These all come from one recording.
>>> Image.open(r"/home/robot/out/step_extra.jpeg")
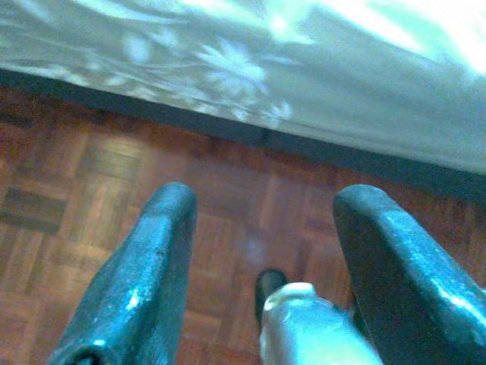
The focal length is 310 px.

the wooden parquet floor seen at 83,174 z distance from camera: 68 cm
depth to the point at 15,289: 65 cm
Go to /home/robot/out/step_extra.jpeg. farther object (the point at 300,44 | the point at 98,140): the point at 98,140
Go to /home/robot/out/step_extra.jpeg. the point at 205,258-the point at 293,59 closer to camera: the point at 293,59
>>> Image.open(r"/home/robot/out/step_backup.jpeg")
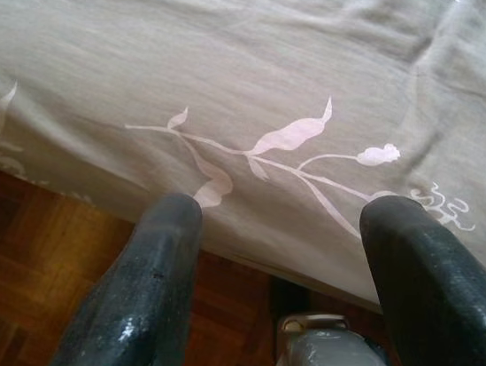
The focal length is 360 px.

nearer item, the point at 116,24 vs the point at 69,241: the point at 116,24
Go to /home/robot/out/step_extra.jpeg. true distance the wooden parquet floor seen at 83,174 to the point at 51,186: 8 cm
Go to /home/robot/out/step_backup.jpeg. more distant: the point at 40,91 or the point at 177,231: the point at 40,91
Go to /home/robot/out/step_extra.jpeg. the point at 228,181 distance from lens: 68 cm
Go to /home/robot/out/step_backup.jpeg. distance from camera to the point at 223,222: 28 cm
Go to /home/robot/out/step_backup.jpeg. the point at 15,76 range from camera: 28 cm
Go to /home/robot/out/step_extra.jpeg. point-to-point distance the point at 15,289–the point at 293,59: 73 cm
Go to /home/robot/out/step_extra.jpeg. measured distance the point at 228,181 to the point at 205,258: 18 cm
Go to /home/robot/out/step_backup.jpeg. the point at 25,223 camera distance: 80 cm
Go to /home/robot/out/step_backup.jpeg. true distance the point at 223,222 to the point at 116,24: 18 cm
